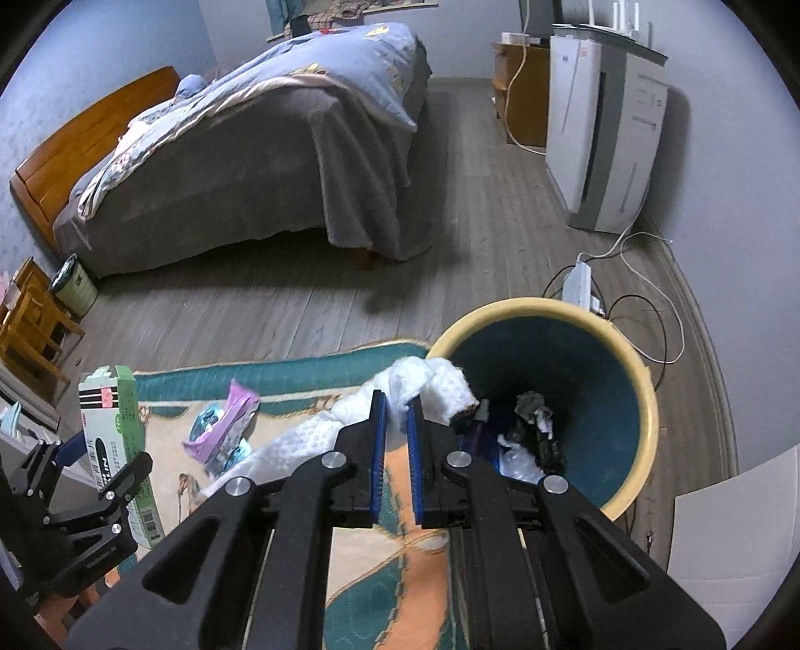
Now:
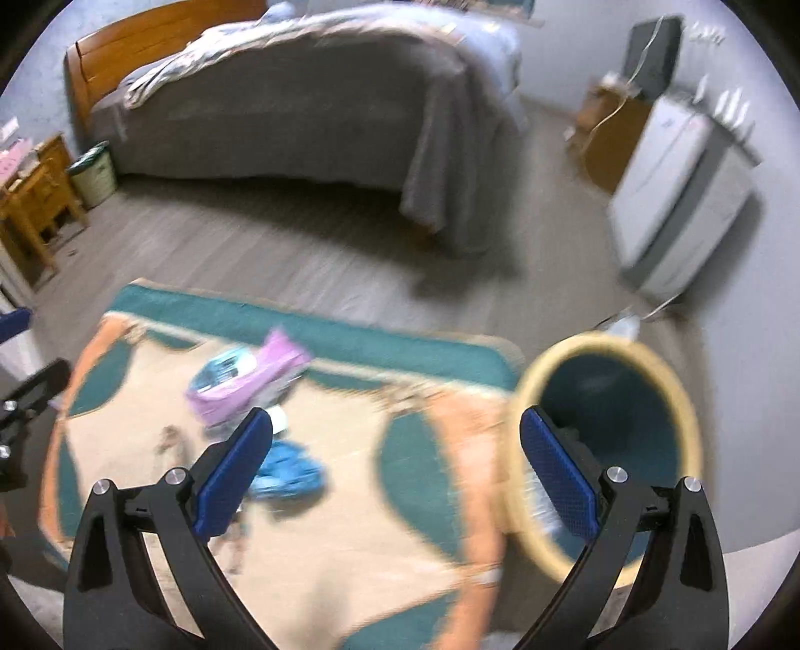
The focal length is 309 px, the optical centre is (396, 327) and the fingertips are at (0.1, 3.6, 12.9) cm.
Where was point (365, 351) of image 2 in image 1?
[299, 379]
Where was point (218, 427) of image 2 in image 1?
[209, 463]
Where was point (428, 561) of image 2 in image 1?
[374, 534]
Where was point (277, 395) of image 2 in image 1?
[242, 430]
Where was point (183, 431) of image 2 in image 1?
[191, 474]
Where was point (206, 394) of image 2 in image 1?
[194, 442]
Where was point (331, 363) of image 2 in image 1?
[275, 395]
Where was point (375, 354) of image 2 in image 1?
[306, 379]
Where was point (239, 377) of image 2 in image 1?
[215, 424]
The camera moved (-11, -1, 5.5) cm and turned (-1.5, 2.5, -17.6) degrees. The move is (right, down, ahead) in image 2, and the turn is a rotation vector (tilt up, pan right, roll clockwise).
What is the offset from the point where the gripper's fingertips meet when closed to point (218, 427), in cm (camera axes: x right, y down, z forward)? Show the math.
Match in image 1: (209, 463)
Lens distortion: too large to triangulate
Depth ≈ 21.2 cm
Right of the camera ≈ -14.5 cm
Down from the camera ≈ 8.2 cm
Offset = (right, down, depth) - fingertips = (-14.5, 8.2, 21.2) - (0.1, 3.6, 12.9) = (-14.6, 4.6, 8.3) cm
Between the fingers? no
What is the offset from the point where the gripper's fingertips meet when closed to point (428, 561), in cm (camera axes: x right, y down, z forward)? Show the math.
Match in image 1: (374, 534)
Lens distortion: too large to triangulate
Depth ≈ 18.0 cm
Right of the camera ≈ 2.4 cm
Down from the camera ≈ 17.4 cm
Offset = (right, down, depth) - fingertips = (2.4, 17.4, 18.0) - (0.1, 3.6, 12.9) = (2.3, 13.8, 5.1) cm
Between the fingers? no
